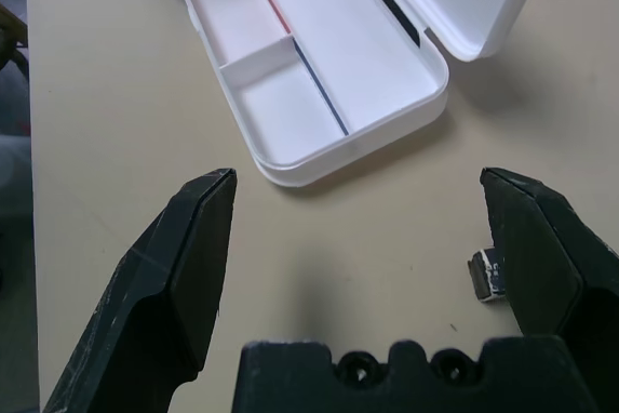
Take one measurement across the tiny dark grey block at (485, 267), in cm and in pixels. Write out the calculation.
True size ~ 1.6 cm
Opposite edges: (481, 250), (493, 298)
Apparent size = sqrt((493 - 481)**2 + (298 - 250)**2) = 49 px
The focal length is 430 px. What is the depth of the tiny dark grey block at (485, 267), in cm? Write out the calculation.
Distance from the camera = focal length * true size / apparent size = 430 * 1.6 / 49 = 14.0 cm
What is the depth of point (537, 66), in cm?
19.9
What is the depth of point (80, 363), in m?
0.06
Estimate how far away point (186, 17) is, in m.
0.24
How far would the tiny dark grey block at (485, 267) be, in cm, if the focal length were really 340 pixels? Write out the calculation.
Distance from the camera = focal length * true size / apparent size = 340 * 1.6 / 49 = 11.1 cm
